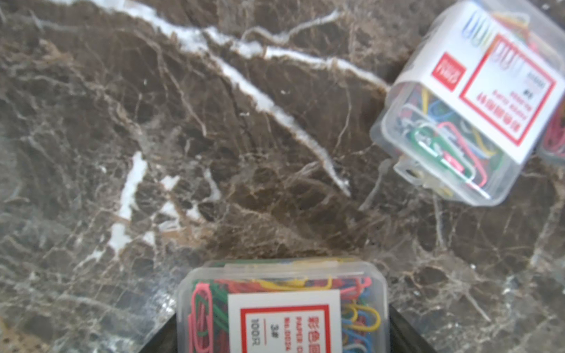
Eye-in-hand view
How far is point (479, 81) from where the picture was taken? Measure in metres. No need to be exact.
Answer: It's roughly 0.08 m from the lens.
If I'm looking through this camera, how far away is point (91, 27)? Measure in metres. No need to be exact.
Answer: About 0.10 m.
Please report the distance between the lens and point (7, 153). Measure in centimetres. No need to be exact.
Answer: 10 cm, roughly.
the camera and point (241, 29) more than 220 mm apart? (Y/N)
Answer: N.
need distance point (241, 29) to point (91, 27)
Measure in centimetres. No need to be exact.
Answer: Roughly 6 cm in a straight line.
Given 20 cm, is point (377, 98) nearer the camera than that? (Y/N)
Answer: Y.
